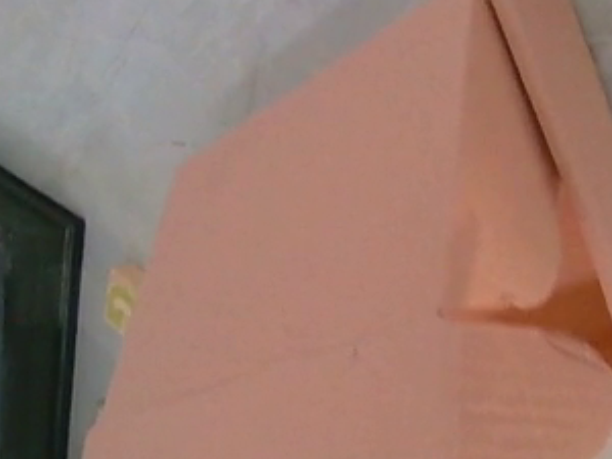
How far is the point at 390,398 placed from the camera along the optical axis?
0.148 meters

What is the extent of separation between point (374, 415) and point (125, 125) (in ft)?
0.916

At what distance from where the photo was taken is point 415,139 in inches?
7.40

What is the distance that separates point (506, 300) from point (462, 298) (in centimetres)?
1.6

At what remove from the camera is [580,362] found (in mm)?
160

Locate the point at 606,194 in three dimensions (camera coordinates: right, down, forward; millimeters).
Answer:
(78, -9, 203)

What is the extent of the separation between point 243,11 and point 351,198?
0.528 feet

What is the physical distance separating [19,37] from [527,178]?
1.141ft

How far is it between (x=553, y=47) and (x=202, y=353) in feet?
0.401

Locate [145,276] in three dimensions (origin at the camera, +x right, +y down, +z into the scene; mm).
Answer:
(-52, 16, 266)

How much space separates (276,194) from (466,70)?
65 millimetres

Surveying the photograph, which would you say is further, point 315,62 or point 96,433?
point 315,62

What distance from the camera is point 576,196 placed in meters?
0.193

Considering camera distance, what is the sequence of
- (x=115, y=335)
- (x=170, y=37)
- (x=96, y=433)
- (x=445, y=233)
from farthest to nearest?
(x=115, y=335)
(x=170, y=37)
(x=96, y=433)
(x=445, y=233)

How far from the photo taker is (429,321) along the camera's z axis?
151mm

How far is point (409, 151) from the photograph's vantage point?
7.37 inches

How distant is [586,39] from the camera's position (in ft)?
0.764

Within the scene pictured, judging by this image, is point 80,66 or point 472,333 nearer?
point 472,333

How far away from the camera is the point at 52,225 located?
427 mm

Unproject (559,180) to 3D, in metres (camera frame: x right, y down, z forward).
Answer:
(0.063, -0.012, 0.196)

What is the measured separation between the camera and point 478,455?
0.132 m

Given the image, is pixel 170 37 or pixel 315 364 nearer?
pixel 315 364

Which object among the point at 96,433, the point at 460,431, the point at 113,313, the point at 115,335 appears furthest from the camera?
the point at 115,335
